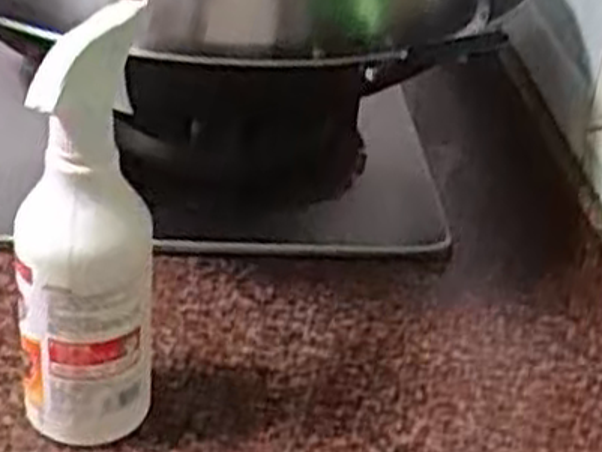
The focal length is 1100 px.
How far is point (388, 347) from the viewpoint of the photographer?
723mm

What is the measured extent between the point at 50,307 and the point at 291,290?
0.23 m

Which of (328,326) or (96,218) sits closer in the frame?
(96,218)

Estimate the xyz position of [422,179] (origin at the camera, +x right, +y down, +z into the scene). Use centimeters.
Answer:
(9.1, -3.5, 82.1)

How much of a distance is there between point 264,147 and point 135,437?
0.801 feet

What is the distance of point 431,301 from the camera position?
2.548 ft

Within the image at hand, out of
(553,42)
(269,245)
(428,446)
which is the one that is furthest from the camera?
(553,42)

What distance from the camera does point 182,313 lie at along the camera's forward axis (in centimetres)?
73.3

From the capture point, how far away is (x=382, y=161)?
0.91 metres

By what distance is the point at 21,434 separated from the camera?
2.052 feet

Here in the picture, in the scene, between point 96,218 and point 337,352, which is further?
point 337,352

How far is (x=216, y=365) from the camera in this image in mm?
695

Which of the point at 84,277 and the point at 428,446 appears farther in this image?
the point at 428,446

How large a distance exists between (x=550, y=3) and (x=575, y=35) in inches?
2.89

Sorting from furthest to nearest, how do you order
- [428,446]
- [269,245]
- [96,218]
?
[269,245], [428,446], [96,218]

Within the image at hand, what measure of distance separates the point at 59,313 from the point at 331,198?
371mm

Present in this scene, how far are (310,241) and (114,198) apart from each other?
268 mm

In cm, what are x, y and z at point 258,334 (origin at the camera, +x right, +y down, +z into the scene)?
(-2.7, 7.1, 72.0)

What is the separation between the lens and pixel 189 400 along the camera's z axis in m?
0.67

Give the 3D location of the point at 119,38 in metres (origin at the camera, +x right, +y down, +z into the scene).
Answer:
(-0.092, -0.095, 0.562)

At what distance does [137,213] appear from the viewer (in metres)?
0.58

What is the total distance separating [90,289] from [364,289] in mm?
268

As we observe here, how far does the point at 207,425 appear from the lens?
25.48 inches
